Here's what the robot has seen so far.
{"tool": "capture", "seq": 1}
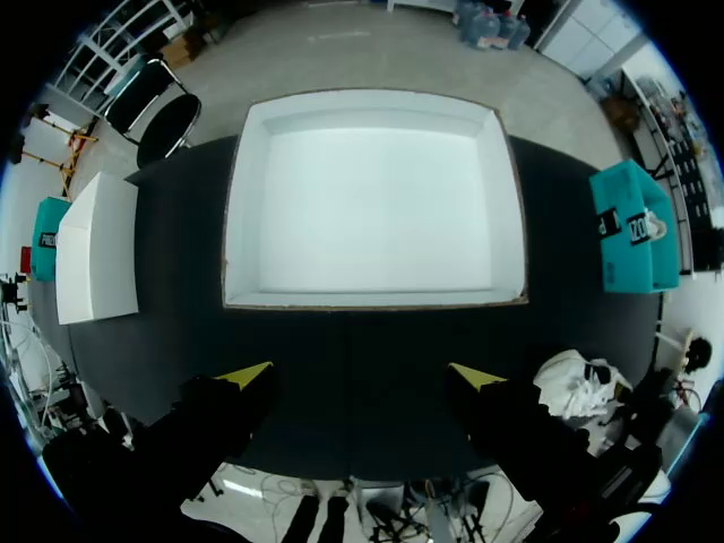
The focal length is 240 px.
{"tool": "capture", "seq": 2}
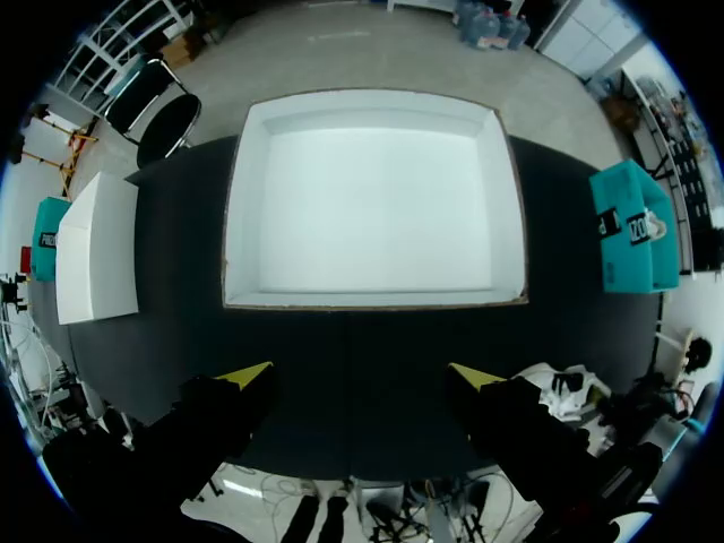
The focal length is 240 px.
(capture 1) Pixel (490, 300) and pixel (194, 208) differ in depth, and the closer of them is pixel (490, 300).
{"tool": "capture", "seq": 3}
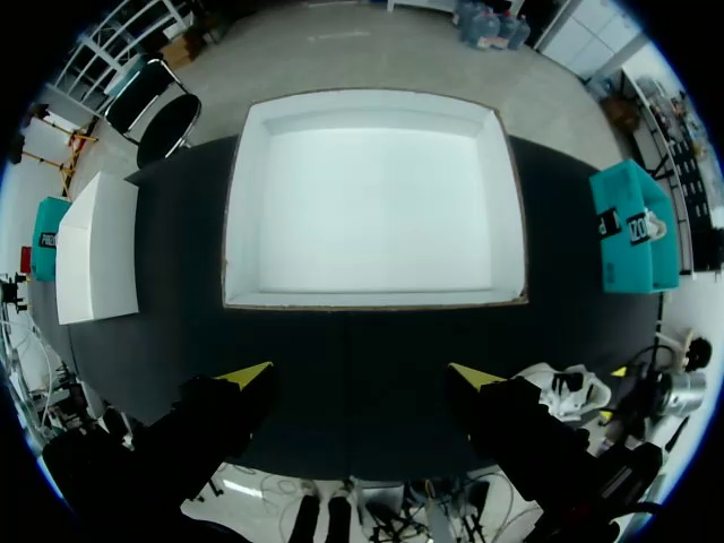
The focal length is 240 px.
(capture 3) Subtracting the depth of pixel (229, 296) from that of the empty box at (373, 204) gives 9.8 centimetres.
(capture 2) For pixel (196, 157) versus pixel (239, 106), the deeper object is pixel (239, 106).
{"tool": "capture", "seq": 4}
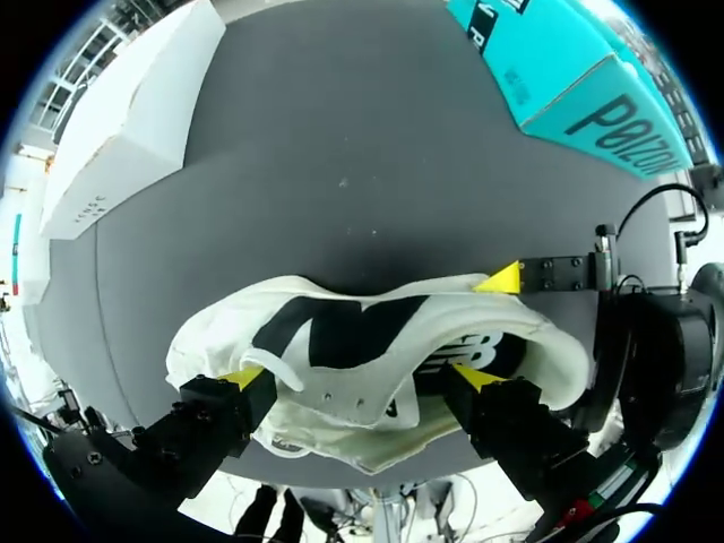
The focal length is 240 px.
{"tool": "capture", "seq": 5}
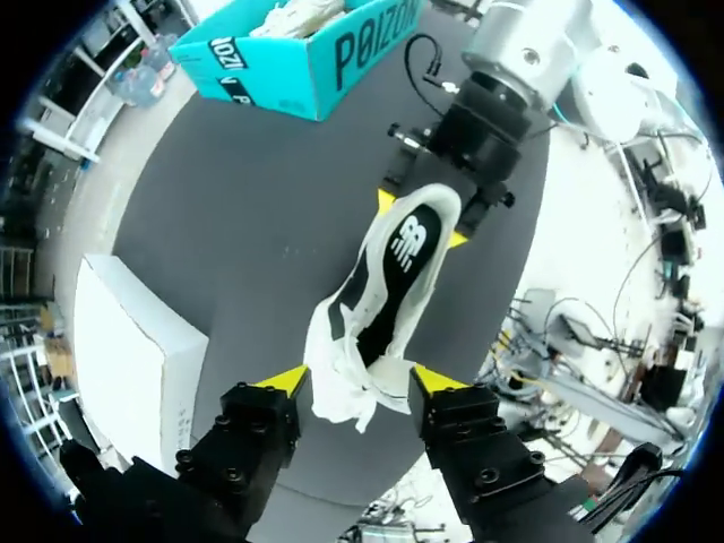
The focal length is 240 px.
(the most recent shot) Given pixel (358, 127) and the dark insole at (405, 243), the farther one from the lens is pixel (358, 127).
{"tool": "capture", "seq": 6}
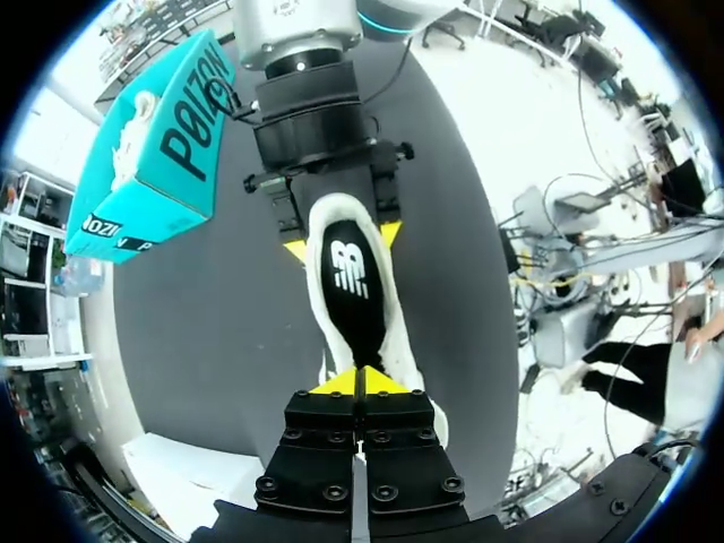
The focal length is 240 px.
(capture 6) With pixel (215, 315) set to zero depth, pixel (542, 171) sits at 77.4 centimetres.
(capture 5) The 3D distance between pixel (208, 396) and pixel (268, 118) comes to 45.8 centimetres.
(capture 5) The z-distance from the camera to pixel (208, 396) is 29.2 centimetres.
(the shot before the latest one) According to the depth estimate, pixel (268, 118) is 29.6 centimetres from the camera.
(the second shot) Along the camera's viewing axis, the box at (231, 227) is 25.4 centimetres out.
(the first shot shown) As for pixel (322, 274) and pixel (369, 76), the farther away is pixel (369, 76).
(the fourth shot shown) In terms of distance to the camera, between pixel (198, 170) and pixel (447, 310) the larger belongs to pixel (198, 170).
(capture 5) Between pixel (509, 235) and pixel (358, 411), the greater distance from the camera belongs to pixel (509, 235).
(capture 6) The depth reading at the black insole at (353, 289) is 23.4 centimetres.
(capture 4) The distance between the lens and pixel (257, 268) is 18.5 centimetres.
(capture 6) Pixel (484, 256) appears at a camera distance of 27.8 centimetres.
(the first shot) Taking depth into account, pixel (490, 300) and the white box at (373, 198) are 22.2 centimetres apart.
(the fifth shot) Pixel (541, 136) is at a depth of 33.0 centimetres.
